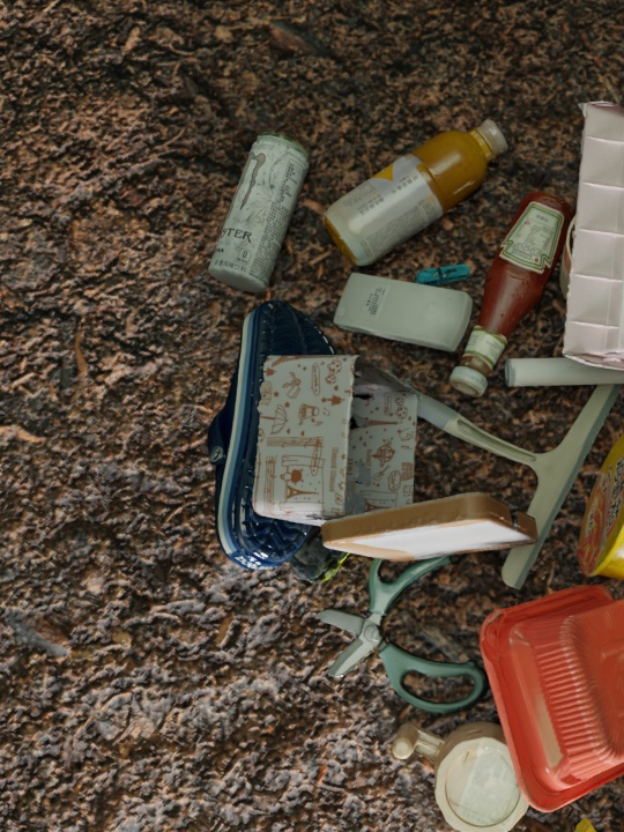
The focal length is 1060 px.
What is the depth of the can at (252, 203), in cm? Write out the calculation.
Edges: (287, 138), (234, 288)
Actual size parallel to the image plane ≈ 15.3 cm
Size in pixels = √((287 - 234)² + (288 - 138)²) = 159 px
Depth = focal length · actual size / size in pixels = 1060 · 15.3 / 159 = 102.0 cm
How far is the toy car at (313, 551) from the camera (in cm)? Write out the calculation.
Edges: (363, 499), (301, 580)
Actual size parallel to the image plane ≈ 9.4 cm
Size in pixels = √((363 - 301)² + (580 - 499)²) = 102 px
Depth = focal length · actual size / size in pixels = 1060 · 9.4 / 102 = 97.7 cm
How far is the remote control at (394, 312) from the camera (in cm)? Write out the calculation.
Edges: (341, 296), (469, 323)
Actual size parallel to the image plane ≈ 12.3 cm
Size in pixels = √((469 - 341)² + (323 - 296)²) = 131 px
Depth = focal length · actual size / size in pixels = 1060 · 12.3 / 131 = 99.5 cm
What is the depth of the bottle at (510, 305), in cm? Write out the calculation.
Edges: (556, 195), (462, 393)
Actual size parallel to the image plane ≈ 20.6 cm
Size in pixels = √((556 - 462)² + (393 - 195)²) = 219 px
Depth = focal length · actual size / size in pixels = 1060 · 20.6 / 219 = 99.7 cm
